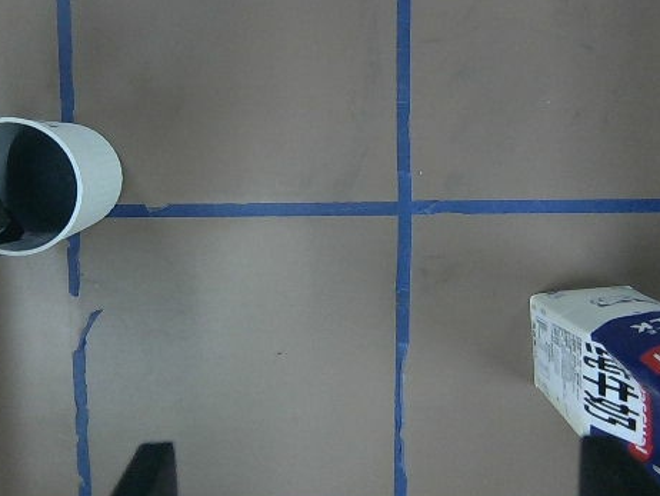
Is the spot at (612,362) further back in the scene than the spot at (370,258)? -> No
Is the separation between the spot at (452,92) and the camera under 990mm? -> Yes
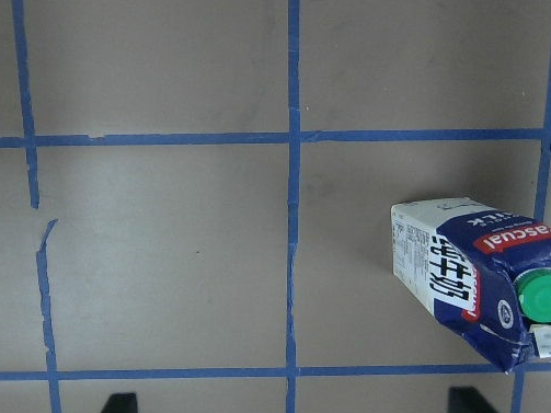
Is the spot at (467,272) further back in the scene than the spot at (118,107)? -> No
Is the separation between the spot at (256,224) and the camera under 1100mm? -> Yes
